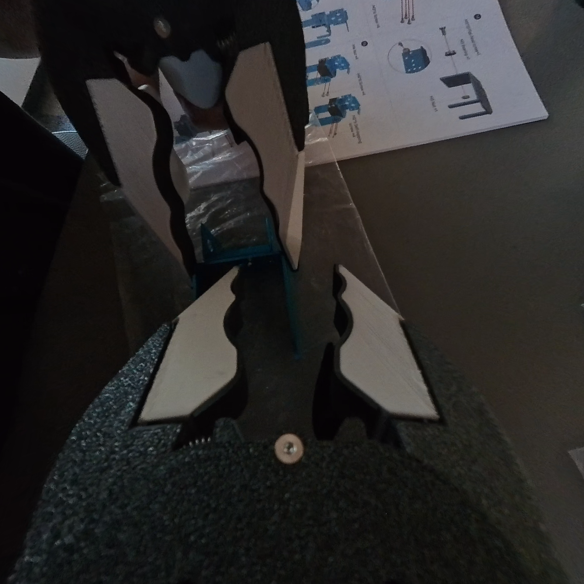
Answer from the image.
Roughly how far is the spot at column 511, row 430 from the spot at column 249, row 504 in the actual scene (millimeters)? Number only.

164

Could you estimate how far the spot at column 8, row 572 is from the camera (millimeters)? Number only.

144

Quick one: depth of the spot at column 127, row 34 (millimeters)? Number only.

93

